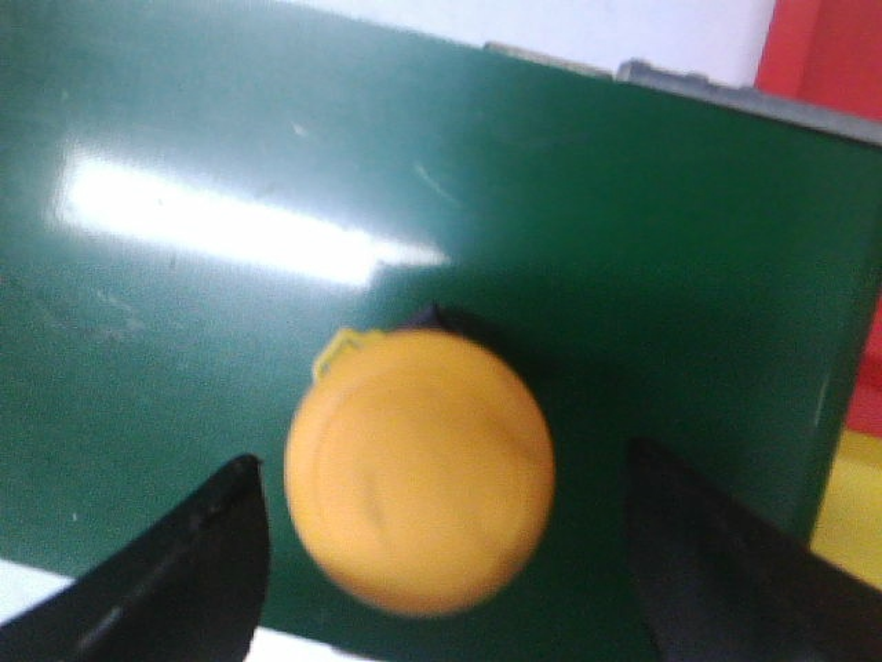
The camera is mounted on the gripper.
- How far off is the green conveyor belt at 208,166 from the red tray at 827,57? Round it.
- 20 cm
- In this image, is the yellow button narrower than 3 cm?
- no
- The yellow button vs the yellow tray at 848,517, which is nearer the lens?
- the yellow button
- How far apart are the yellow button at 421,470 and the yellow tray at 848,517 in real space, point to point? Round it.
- 20 cm
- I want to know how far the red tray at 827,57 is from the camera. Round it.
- 23 cm
